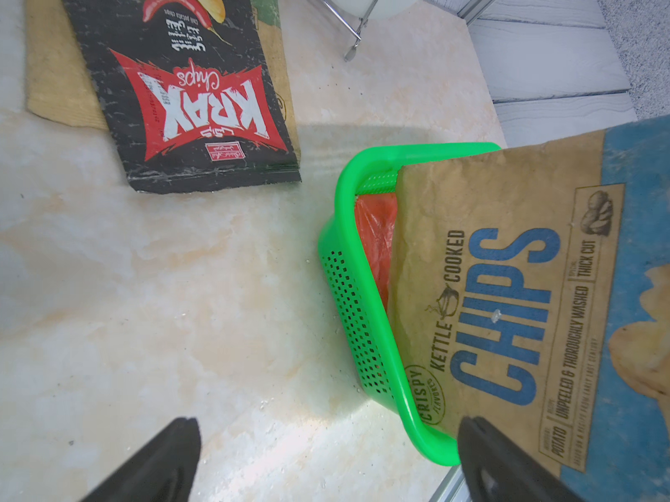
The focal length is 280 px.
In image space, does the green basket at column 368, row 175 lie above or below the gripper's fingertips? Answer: above
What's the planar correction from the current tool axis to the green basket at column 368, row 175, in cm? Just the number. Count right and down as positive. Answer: (+4.2, -4.3)
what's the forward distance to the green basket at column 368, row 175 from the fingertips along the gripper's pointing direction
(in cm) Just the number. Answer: 19.1
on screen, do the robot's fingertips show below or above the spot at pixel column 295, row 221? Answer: below
